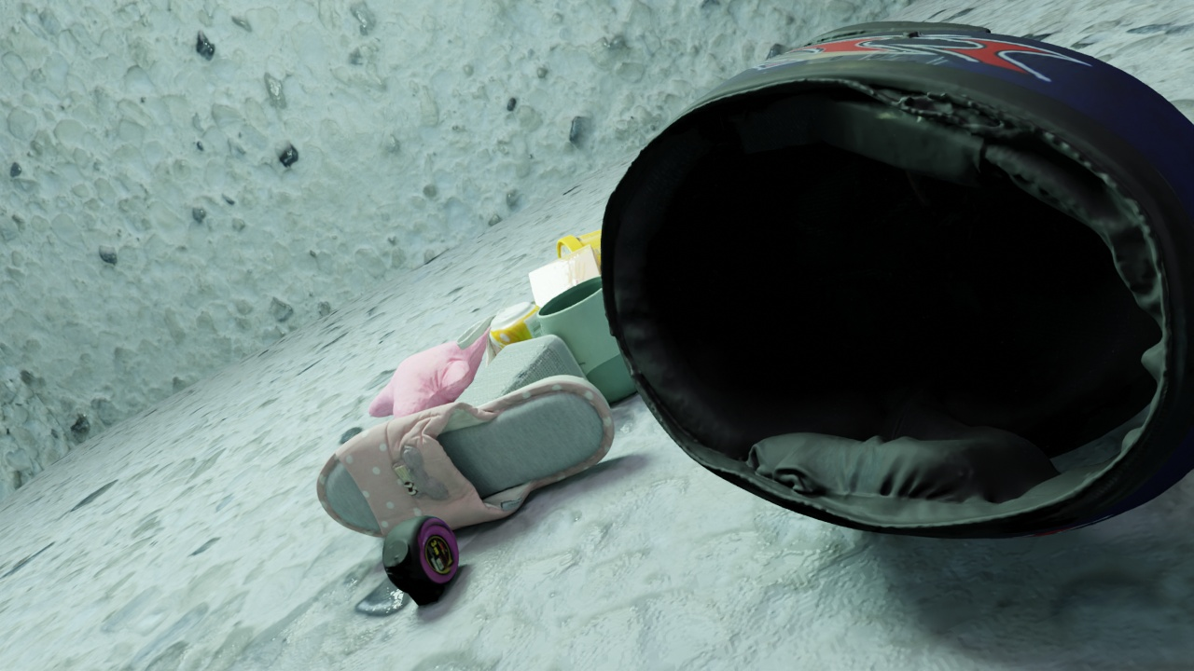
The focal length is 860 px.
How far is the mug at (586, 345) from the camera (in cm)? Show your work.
Edges: (575, 285), (613, 403)
Actual span across the line of sight ≈ 12.2 cm
Span in pixels = √((613 − 575)² + (403 − 285)²) = 124 px
Depth = focal length × actual span ÷ span in pixels = 860 × 12.2 ÷ 124 = 84.6 cm
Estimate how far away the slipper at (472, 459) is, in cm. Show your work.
Edges: (318, 500), (613, 423)
Actual span across the line of sight ≈ 25.3 cm
Span in pixels = √((613 − 318)² + (500 − 423)²) = 305 px
Depth = focal length × actual span ÷ span in pixels = 860 × 25.3 ÷ 305 = 71.3 cm
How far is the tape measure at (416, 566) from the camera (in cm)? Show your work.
Edges: (421, 516), (421, 605)
Actual span across the line of sight ≈ 6.8 cm
Span in pixels = 605 − 516 = 89 px
Depth = focal length × actual span ÷ span in pixels = 860 × 6.8 ÷ 89 = 65.7 cm
